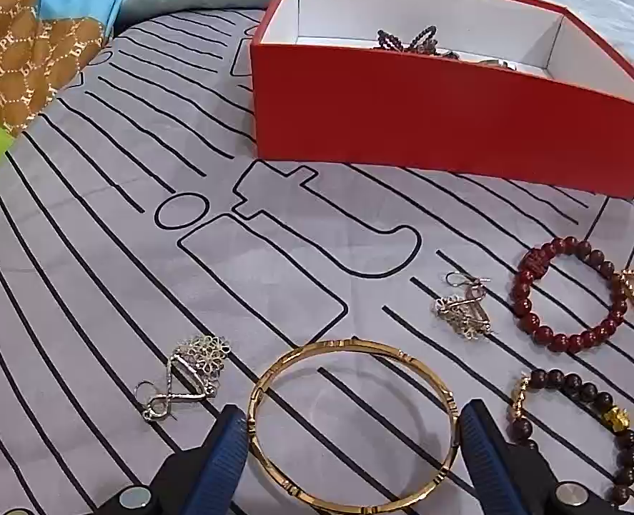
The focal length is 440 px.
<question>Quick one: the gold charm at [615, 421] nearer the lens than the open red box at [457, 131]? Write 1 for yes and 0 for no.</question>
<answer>1</answer>
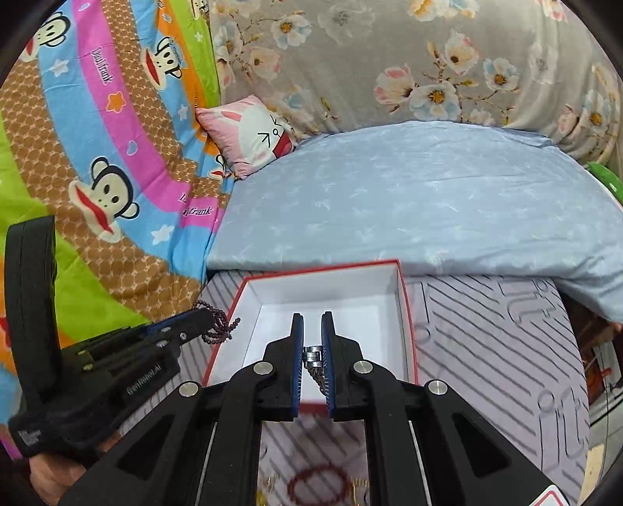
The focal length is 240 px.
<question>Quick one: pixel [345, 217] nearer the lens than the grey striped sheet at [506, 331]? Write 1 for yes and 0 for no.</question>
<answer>0</answer>
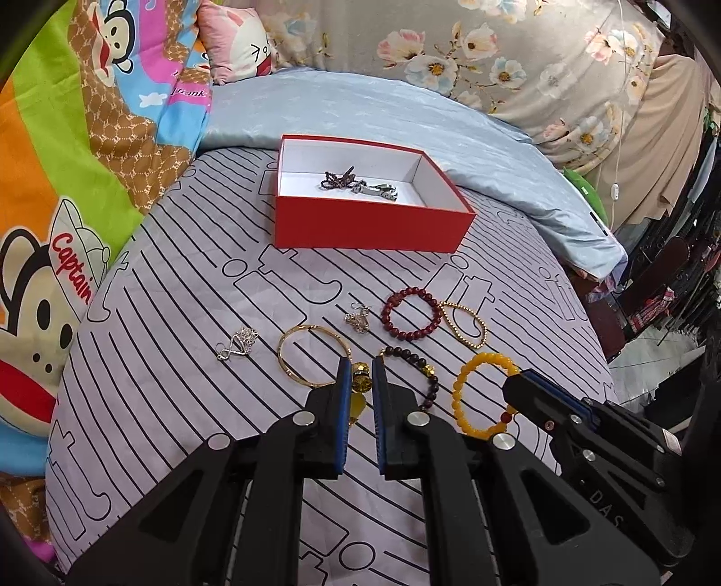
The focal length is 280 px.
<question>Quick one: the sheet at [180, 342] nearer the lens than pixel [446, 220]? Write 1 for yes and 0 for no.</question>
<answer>1</answer>
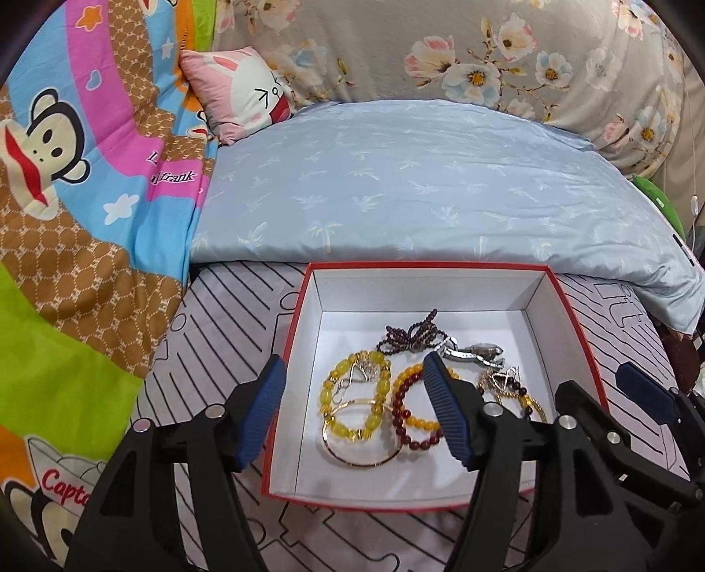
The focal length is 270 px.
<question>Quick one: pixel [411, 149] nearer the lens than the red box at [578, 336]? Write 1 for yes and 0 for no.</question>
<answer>0</answer>
